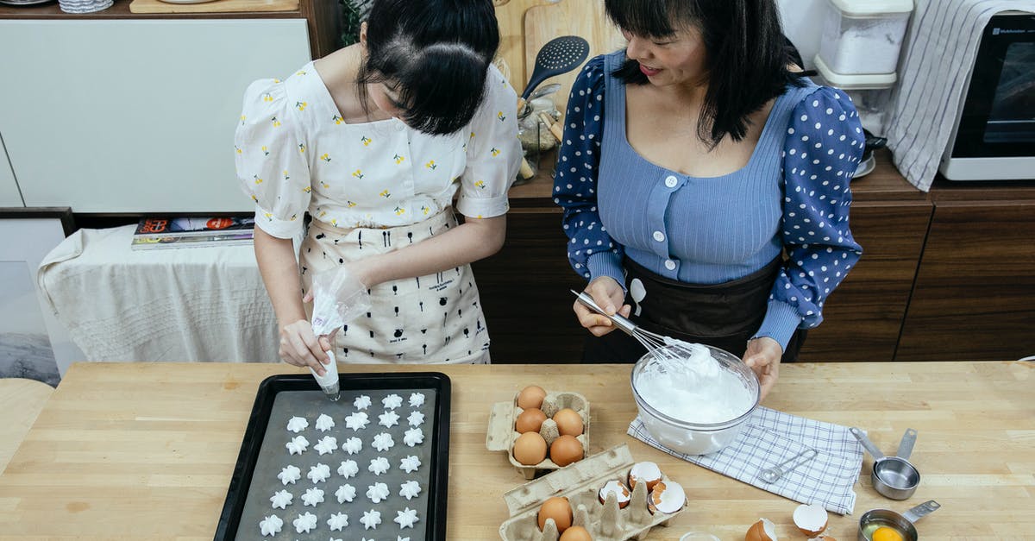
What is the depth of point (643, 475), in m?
1.258
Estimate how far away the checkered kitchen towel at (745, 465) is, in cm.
134.7
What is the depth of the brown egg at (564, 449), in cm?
129.5
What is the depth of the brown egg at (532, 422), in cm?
134.6
